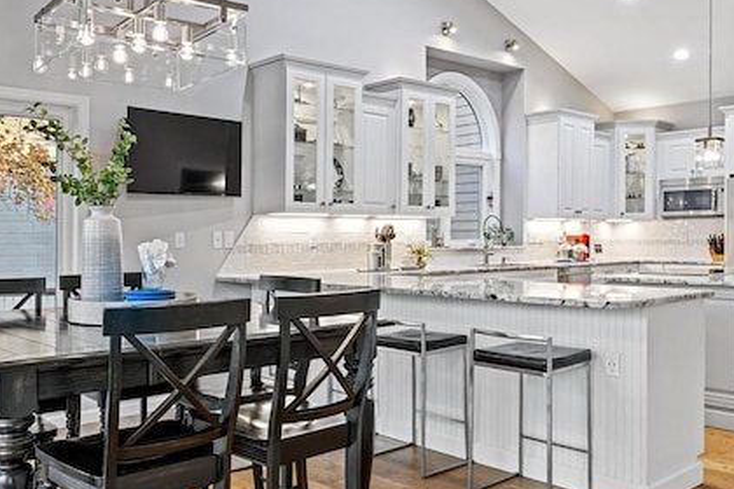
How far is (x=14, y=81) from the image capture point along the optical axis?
4.38m

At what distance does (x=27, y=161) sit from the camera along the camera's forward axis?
451 centimetres

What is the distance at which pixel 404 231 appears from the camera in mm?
6826

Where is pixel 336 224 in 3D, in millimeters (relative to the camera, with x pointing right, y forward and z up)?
(-255, 6268, 166)

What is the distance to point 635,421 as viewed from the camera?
350 centimetres

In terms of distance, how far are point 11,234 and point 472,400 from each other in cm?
285

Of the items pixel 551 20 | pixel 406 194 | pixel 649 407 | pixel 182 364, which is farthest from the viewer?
pixel 551 20

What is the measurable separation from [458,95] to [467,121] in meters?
0.96

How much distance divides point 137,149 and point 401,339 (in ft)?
7.32

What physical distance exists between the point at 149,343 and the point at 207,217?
10.3ft

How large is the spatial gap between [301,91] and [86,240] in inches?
121

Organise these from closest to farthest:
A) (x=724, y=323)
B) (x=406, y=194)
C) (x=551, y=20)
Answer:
(x=724, y=323) < (x=406, y=194) < (x=551, y=20)

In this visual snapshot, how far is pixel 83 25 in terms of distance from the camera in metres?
2.76

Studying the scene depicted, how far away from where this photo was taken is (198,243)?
5.33 m

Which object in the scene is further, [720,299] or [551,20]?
[551,20]

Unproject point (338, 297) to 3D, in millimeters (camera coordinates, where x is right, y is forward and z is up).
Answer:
(-92, 2384, -166)

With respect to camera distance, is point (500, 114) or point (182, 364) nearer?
point (182, 364)

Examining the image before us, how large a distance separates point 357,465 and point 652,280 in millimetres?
3077

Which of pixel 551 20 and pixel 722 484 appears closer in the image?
pixel 722 484

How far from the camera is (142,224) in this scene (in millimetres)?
4989

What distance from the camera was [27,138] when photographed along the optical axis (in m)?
4.50

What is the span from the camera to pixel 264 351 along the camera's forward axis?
260 cm

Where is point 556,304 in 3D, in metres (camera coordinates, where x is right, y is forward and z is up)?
(0.87, 3.57, -0.28)
